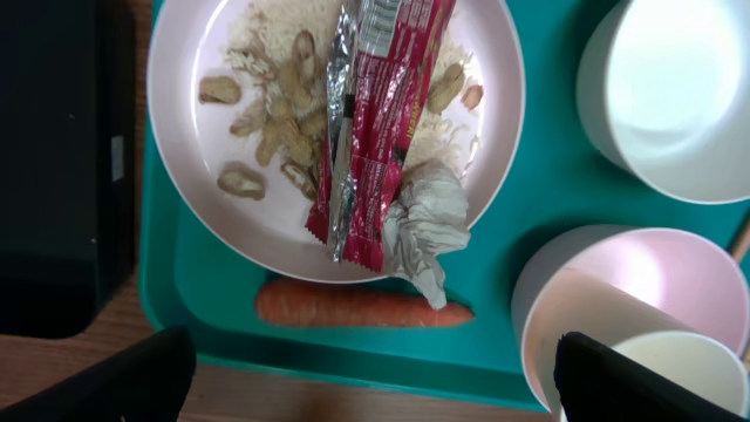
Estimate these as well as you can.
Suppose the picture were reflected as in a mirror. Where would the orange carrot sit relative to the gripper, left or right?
right
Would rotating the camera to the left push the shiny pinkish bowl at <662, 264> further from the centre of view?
yes
